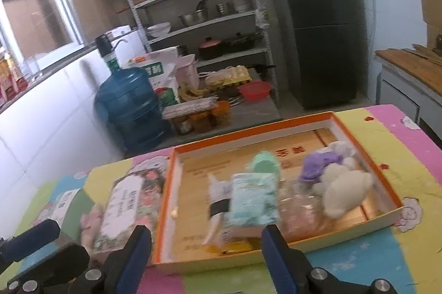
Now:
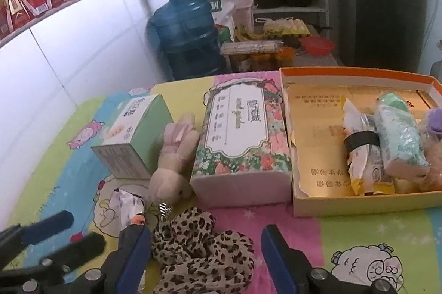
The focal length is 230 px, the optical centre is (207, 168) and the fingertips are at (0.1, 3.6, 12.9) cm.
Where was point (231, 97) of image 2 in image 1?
[122, 189]
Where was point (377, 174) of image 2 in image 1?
[226, 237]
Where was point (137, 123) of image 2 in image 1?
[64, 214]
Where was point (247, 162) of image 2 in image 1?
[119, 242]
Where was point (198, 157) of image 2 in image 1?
[96, 239]
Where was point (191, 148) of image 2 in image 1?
[96, 231]
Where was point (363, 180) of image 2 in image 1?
[212, 244]
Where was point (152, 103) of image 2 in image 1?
[75, 196]
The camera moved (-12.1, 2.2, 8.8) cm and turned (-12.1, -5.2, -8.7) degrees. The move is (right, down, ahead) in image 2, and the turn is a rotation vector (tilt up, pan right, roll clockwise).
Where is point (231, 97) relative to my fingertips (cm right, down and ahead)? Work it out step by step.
Match in image 1: (122, 189)
Lens distortion: too large to triangulate
Depth ≈ 24.3 cm
Right of the camera ≈ 2.6 cm
Down from the camera ≈ -7.8 cm
From the fingertips = (right, down, depth) - fingertips = (2.6, -7.8, 24.3) - (0.1, 3.6, 12.9) = (2.5, -11.4, 11.4) cm
If I closed now, would that point be between the fingertips? no
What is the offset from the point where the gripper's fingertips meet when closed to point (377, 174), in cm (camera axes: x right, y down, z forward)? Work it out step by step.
Match in image 1: (226, 237)
Lens distortion: too large to triangulate
Depth ≈ 17.1 cm
Right of the camera ≈ 15.7 cm
Down from the camera ≈ 0.5 cm
From the fingertips = (right, down, depth) - fingertips = (15.7, 0.5, 17.1) - (0.1, 3.6, 12.9) = (15.6, -3.1, 4.2) cm
If I closed now, would that point be between the fingertips? no
